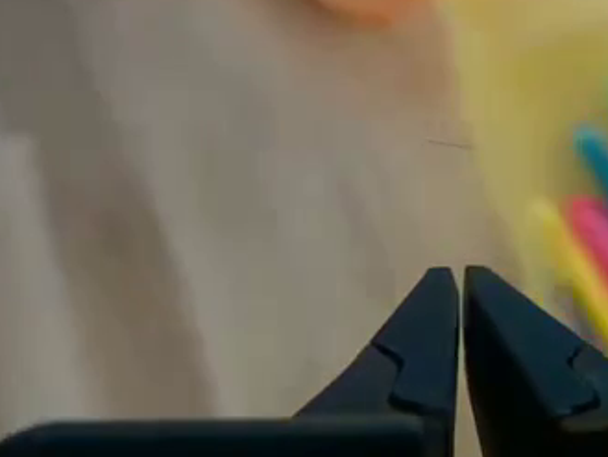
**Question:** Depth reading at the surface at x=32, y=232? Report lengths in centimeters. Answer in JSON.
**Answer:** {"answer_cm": 24.4}

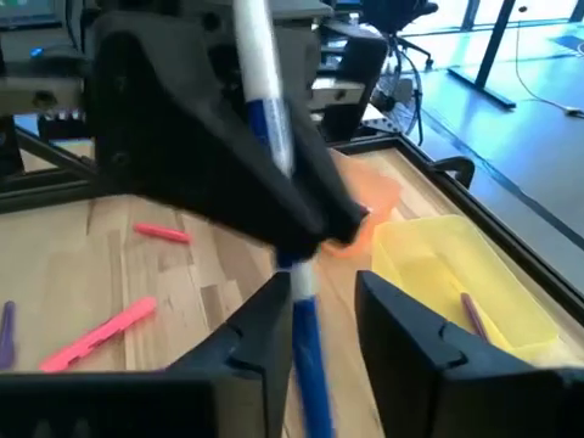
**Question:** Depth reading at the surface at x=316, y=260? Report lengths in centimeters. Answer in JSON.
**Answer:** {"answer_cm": 51.4}

